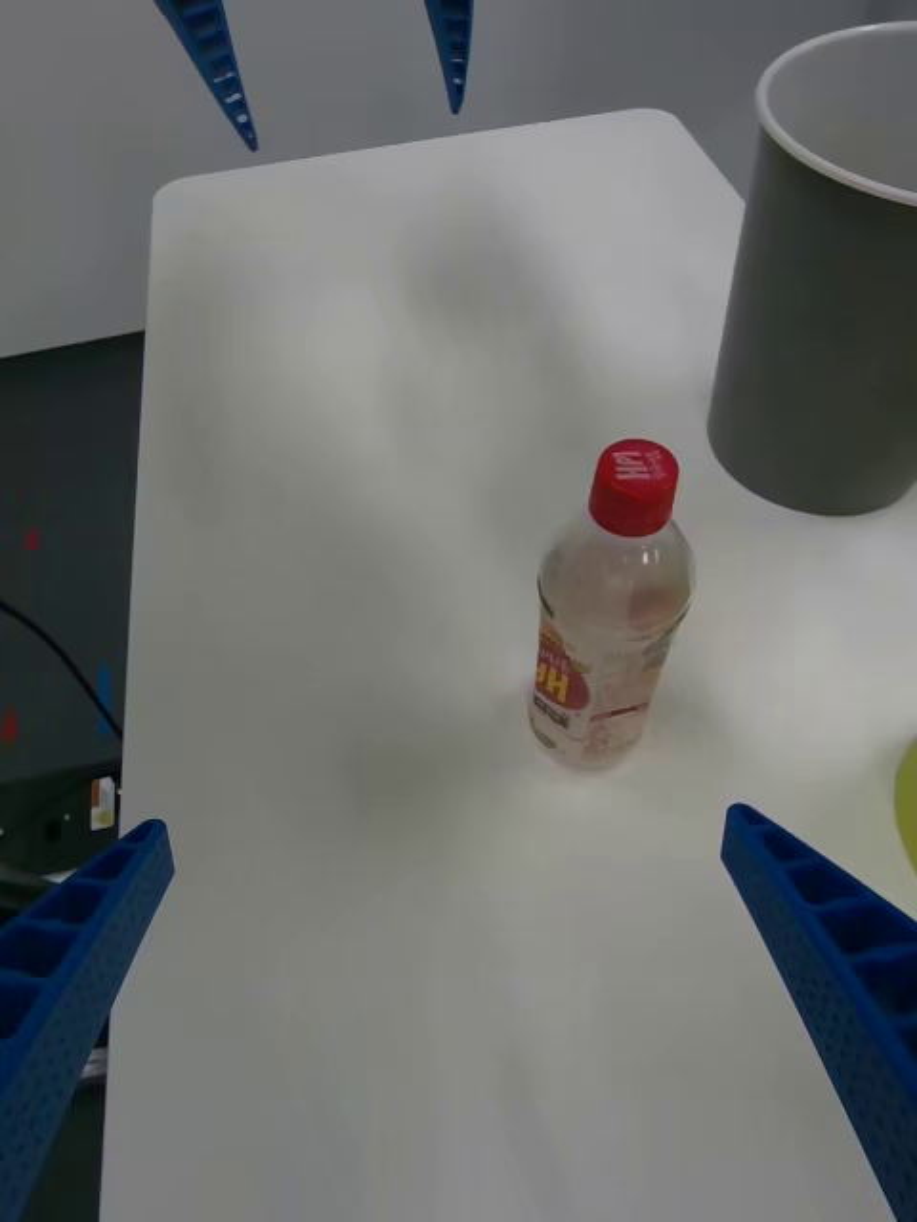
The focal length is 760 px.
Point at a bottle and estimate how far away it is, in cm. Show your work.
Location: (616, 592)
Edges: (539, 577), (676, 627)
Span in pixels = √((676 − 539)² + (627 − 577)²) = 146 px
True span ≈ 6.1 cm
Distance = focal length × true span / span in pixels = 760 × 6.1 / 146 = 31.8 cm
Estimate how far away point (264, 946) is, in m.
0.380
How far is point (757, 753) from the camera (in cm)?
43.2
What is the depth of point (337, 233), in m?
0.759
